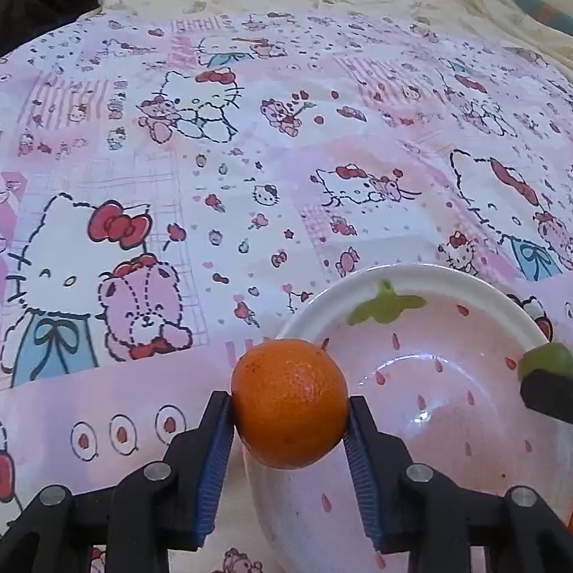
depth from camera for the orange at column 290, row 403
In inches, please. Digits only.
3.9
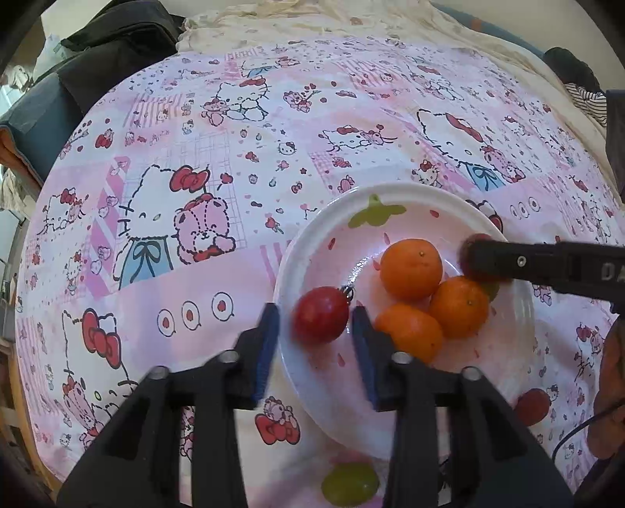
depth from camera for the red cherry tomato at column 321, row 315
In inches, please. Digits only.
4.1
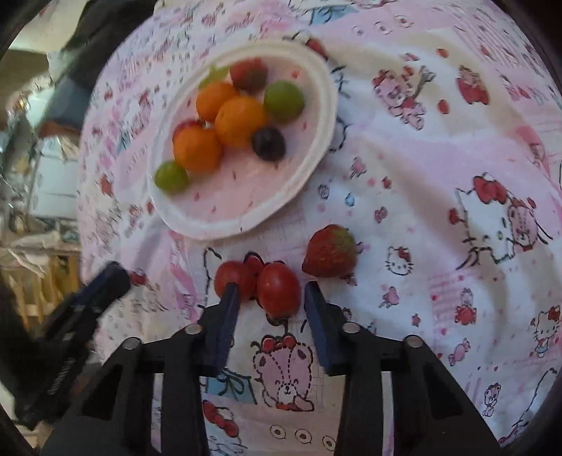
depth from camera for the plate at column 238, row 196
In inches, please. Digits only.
6.7
